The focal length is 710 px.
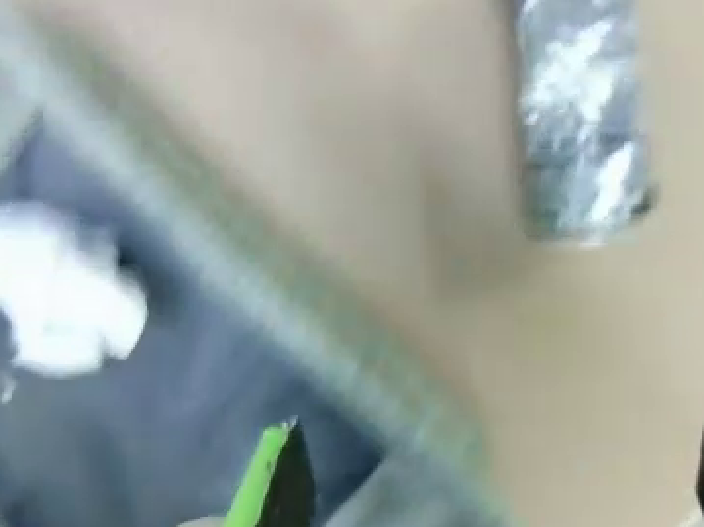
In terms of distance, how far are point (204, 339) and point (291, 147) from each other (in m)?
0.09

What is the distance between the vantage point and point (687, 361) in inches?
11.98

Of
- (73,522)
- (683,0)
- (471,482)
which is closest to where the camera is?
(471,482)

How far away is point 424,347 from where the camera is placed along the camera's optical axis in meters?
0.30

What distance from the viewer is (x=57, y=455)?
0.975 ft

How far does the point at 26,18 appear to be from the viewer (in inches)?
10.78

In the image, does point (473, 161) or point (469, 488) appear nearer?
point (469, 488)

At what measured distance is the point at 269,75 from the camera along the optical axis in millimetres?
280

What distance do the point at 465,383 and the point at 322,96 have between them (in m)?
0.13

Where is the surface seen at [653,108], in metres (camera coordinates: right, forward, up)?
(0.128, 0.285, 0.067)

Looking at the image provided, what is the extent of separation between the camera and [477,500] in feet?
0.73

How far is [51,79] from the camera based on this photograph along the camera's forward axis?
7.68 inches

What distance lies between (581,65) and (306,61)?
108mm

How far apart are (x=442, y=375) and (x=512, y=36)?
14.5 centimetres

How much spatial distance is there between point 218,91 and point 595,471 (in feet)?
0.77

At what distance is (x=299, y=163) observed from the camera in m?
0.29

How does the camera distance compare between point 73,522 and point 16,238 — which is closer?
point 16,238

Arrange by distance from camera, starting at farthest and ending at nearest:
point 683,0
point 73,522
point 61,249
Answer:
1. point 73,522
2. point 683,0
3. point 61,249

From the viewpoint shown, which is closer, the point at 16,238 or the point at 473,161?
the point at 16,238

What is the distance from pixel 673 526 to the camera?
12.52 inches

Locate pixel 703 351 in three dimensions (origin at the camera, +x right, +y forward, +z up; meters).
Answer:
(0.161, 0.304, -0.042)

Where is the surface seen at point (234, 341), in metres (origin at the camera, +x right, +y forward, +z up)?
(-0.048, 0.289, -0.032)

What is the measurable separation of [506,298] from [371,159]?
0.08 m
